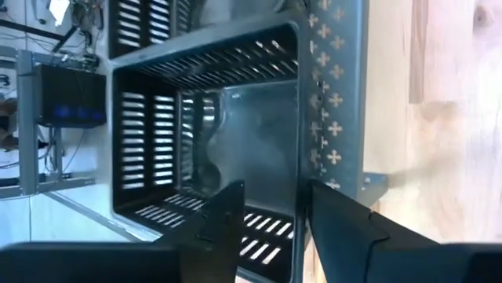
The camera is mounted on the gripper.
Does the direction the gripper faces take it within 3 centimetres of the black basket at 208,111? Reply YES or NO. NO
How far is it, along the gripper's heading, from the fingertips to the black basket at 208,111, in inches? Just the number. 4.9
